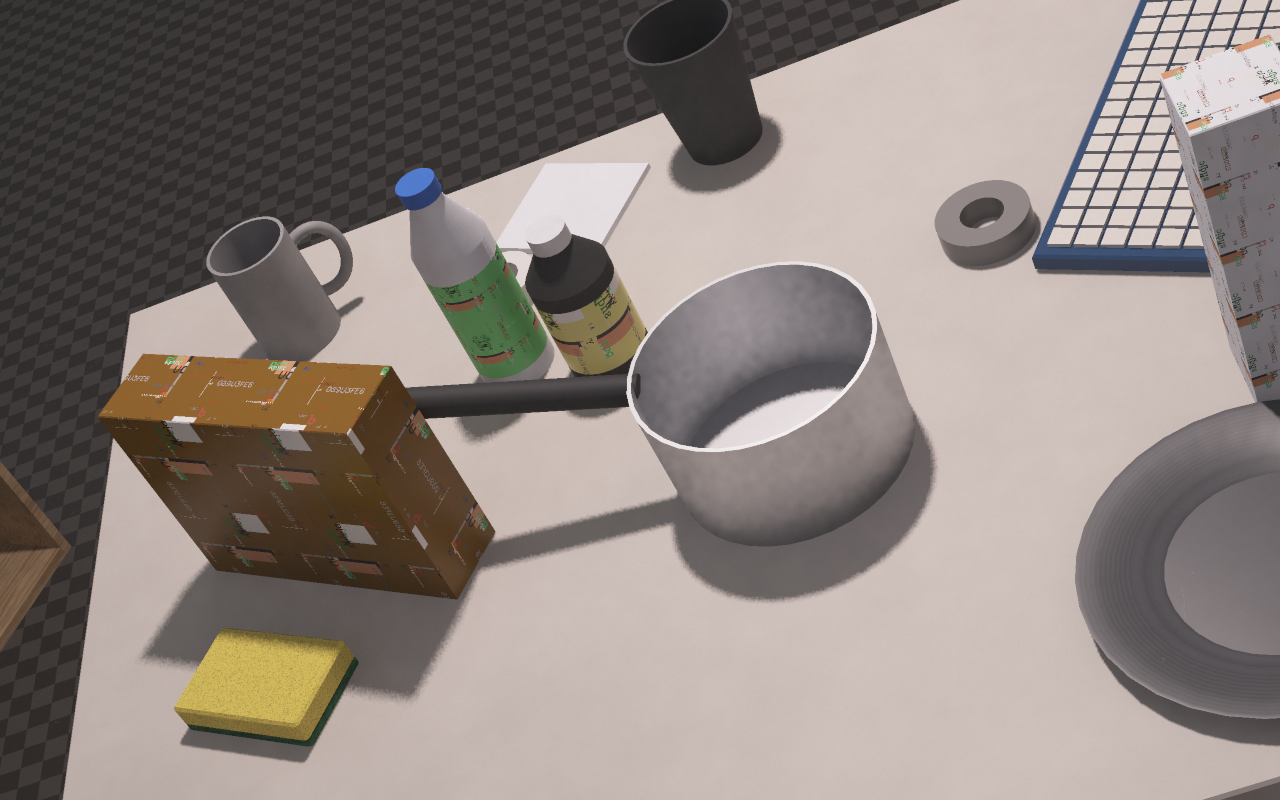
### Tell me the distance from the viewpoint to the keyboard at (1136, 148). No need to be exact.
1.5 metres

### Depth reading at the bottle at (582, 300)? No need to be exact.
1.5 metres

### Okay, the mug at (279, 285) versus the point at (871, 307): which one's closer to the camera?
The point at (871, 307)

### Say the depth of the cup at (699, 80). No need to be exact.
1.6 metres

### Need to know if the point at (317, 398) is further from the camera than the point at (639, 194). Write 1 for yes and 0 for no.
0

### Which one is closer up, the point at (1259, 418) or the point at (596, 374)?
The point at (1259, 418)

